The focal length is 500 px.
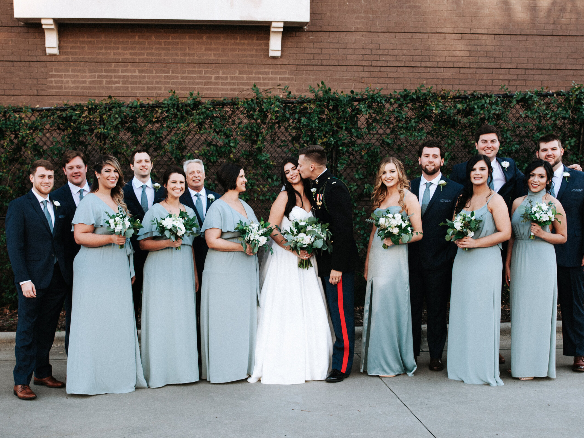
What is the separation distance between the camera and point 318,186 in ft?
17.3

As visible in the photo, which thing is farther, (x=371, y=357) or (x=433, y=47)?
(x=433, y=47)

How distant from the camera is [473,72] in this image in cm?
902

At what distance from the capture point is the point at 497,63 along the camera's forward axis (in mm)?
9009

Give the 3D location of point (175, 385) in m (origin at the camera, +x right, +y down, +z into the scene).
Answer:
(-1.19, 1.70, 5.07)

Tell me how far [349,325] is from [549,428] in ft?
6.61

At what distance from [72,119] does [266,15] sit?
3.69 m

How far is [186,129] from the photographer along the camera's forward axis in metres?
6.89

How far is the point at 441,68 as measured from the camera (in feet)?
29.5

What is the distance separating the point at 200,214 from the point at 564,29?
7627 mm

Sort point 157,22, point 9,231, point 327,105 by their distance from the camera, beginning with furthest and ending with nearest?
1. point 157,22
2. point 327,105
3. point 9,231

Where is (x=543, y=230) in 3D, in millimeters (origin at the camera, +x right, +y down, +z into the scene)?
(2584, 117, 5067)

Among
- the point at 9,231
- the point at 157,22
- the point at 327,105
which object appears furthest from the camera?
the point at 157,22

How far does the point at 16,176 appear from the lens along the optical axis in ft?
23.3

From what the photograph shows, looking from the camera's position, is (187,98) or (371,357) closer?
(371,357)

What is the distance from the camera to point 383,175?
529 centimetres

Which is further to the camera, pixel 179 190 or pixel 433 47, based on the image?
pixel 433 47

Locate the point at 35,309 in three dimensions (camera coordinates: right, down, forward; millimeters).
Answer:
(-2491, 881, 4870)

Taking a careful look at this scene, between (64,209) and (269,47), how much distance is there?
16.7 ft

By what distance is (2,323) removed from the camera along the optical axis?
23.3 feet

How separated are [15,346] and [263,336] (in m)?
2.52

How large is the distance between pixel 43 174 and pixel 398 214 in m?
3.54

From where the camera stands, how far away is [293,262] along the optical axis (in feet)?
17.3
